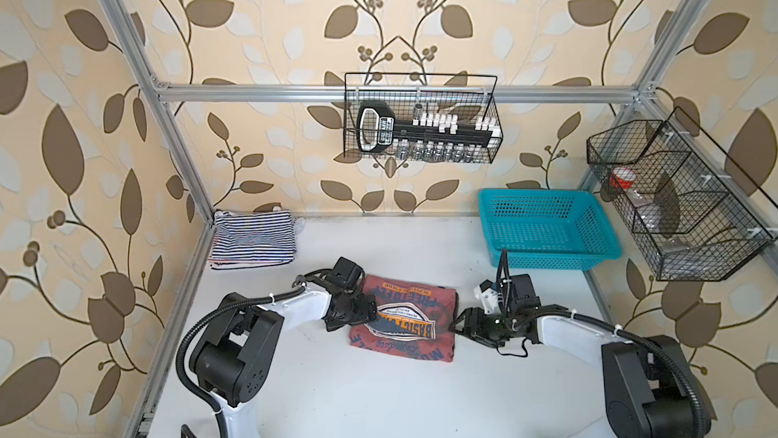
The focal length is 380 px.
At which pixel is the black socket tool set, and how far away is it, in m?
(422, 136), 0.863 m
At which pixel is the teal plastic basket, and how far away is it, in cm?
(549, 230), 119.3 cm
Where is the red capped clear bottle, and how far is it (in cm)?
(644, 209), 71.6 cm
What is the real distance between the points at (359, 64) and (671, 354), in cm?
81.6
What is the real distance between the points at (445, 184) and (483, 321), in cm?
49.3
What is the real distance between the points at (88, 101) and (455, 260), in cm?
94.1
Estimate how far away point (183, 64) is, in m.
0.896
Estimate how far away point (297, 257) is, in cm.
113.6
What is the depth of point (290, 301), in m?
0.604
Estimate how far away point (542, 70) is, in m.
0.905
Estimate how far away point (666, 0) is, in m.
0.789
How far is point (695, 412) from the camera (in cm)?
42.1
